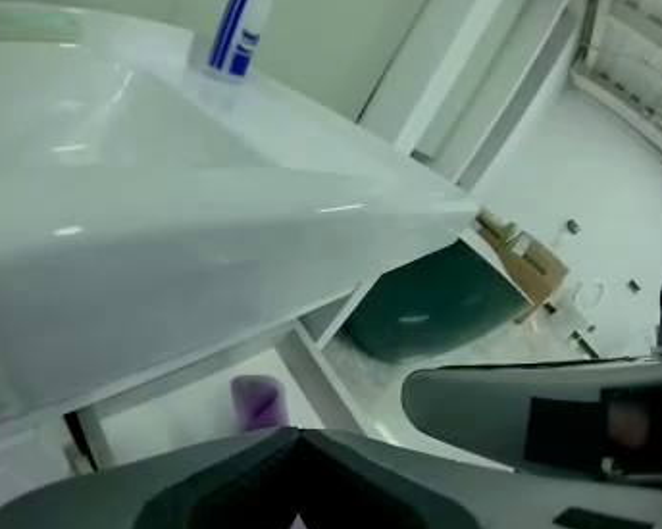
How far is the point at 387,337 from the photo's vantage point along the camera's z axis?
1.097 metres

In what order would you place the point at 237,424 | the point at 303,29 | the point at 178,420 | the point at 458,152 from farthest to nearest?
the point at 458,152 → the point at 303,29 → the point at 237,424 → the point at 178,420

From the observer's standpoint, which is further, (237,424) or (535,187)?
(535,187)

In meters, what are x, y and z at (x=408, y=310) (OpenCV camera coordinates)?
(0.272, 0.157, 0.991)

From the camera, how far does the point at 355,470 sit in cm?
6.9

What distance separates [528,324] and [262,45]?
10.172ft

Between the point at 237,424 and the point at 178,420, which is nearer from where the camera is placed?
the point at 178,420

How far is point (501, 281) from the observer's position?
72.4cm

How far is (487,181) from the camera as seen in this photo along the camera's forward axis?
2813 millimetres

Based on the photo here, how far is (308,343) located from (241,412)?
11.2 cm

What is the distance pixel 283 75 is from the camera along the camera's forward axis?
78.7 centimetres

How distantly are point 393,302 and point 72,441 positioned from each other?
0.963 m

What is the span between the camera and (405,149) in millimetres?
1232

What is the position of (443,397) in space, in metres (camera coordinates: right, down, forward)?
(0.039, 0.044, 0.091)

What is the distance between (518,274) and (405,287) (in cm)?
197.1

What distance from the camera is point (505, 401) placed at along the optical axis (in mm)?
74

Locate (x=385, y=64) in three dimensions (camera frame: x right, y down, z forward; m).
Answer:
(0.230, -0.790, 1.038)

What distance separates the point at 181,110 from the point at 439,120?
5.833 feet

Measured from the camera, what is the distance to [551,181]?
309.4cm

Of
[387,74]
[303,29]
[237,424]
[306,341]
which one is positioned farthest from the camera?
[387,74]

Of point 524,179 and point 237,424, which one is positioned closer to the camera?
point 237,424

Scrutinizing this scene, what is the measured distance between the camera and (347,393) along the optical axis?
0.318 m

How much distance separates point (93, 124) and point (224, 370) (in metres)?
0.336
